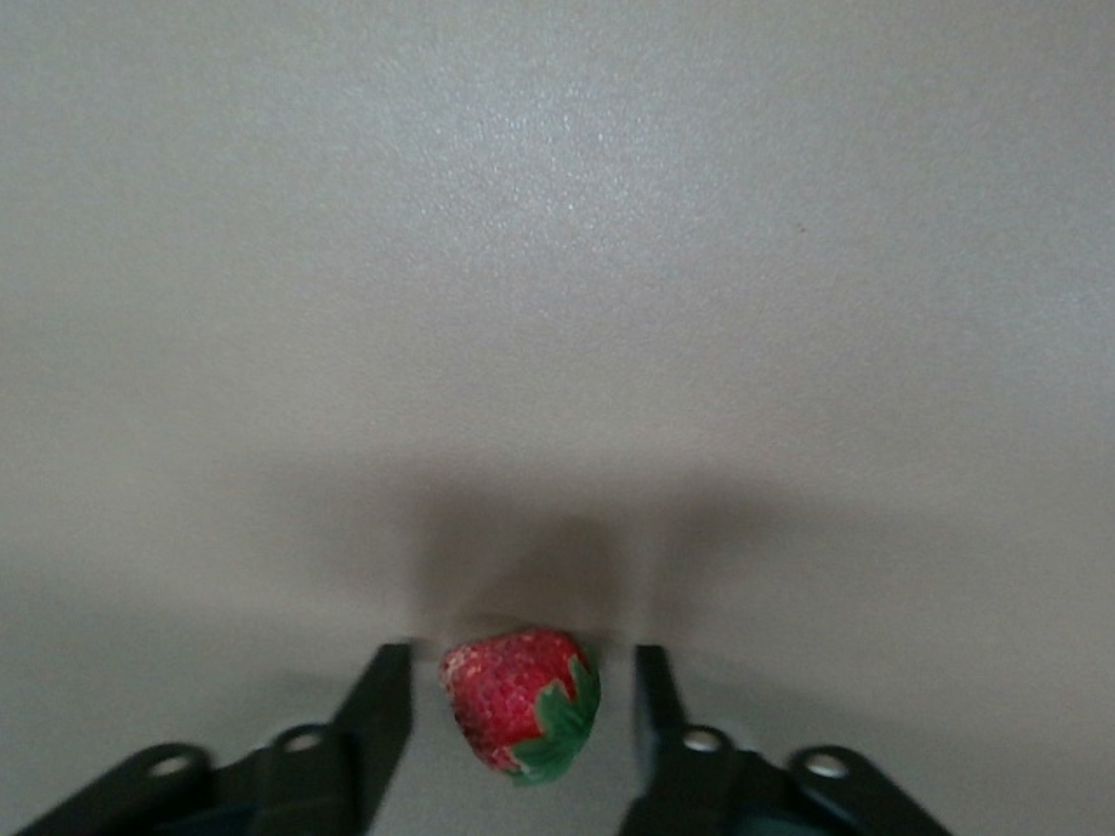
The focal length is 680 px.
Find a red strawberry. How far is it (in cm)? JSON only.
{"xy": [525, 687], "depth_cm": 13.9}
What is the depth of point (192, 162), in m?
0.149
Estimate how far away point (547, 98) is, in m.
0.144
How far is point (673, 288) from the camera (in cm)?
14.8
